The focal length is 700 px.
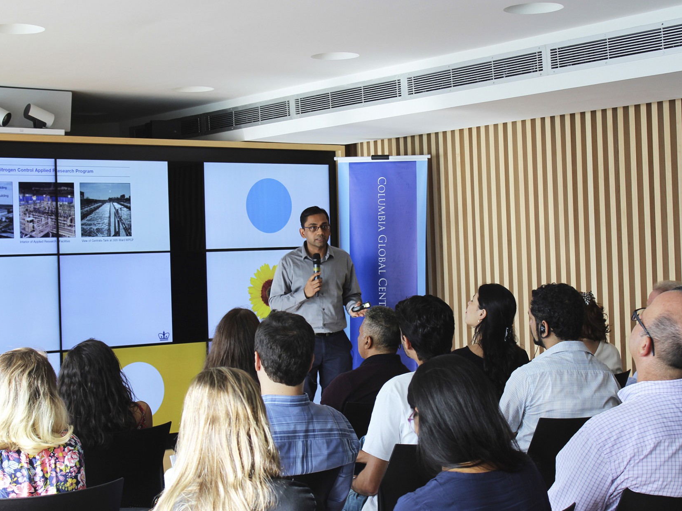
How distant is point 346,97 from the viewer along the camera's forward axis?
18.7 feet

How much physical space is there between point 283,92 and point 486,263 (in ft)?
7.56

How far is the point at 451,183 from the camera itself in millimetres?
6338

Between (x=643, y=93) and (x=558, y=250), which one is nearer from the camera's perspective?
(x=643, y=93)

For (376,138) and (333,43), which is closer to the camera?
(333,43)

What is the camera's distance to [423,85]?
5.22 meters

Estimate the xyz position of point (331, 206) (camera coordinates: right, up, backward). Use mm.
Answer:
(-86, 459, -6644)

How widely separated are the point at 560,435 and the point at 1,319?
436cm

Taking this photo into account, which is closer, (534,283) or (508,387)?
(508,387)

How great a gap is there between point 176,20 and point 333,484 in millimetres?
2862

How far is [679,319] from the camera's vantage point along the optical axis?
6.70ft

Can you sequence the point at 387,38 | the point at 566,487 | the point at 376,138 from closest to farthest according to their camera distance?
the point at 566,487
the point at 387,38
the point at 376,138

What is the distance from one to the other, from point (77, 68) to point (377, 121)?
90.3 inches

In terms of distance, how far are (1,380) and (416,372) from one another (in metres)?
1.26

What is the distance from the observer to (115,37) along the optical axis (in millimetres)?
4302

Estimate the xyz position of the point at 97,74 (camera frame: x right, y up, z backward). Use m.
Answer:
(-1.84, 1.37, -5.32)

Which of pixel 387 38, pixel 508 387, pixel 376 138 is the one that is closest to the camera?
pixel 508 387

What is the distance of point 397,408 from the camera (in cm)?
256

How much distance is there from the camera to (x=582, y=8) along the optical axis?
13.0 feet

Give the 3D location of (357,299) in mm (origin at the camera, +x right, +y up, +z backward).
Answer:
(129, -354, -5645)

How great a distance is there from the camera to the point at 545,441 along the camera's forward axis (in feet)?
8.32

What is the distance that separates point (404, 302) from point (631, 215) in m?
2.72

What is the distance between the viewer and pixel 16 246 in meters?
5.42
